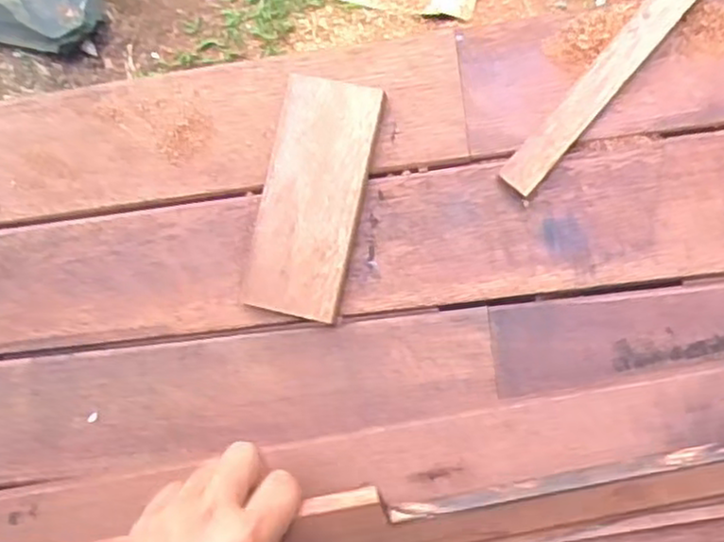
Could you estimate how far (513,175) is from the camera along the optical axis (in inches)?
18.06

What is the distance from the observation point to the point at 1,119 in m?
0.54

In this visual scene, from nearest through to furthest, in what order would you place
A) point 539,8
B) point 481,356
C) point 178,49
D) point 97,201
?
point 481,356
point 97,201
point 539,8
point 178,49

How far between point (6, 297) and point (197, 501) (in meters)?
0.24

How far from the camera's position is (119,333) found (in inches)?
20.00

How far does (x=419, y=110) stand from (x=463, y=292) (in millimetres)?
125

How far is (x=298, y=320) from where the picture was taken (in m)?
0.48

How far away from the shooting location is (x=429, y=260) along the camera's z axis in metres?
0.48

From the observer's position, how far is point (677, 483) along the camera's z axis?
0.41 metres

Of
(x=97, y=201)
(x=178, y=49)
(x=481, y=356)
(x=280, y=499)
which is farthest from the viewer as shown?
(x=178, y=49)

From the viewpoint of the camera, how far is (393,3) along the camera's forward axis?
1763 mm

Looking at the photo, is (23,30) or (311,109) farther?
(23,30)

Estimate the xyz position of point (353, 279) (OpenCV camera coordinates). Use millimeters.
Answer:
(-5, 6, 483)

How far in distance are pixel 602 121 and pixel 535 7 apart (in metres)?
1.42

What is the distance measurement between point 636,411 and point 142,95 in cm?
39.4

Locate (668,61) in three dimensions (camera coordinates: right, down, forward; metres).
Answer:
(0.195, -0.133, 0.461)

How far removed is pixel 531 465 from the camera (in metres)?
0.44

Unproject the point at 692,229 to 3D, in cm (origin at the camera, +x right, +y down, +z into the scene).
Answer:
(20.7, -2.6, 45.3)

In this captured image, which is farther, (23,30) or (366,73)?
(23,30)

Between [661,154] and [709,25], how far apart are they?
8.6cm

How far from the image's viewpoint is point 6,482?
524mm
